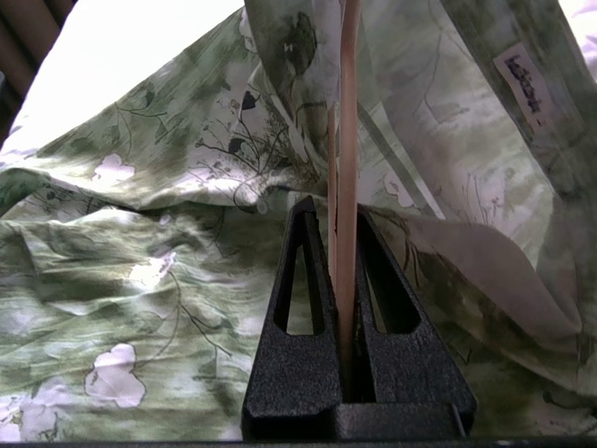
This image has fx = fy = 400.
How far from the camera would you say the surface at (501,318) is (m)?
0.276 m.
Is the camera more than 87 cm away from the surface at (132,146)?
Nope.
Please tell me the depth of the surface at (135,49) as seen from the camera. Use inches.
21.9 in.
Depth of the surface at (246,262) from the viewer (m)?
0.340 m.
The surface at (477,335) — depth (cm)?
28.1 cm.
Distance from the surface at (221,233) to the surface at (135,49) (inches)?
14.3 in.
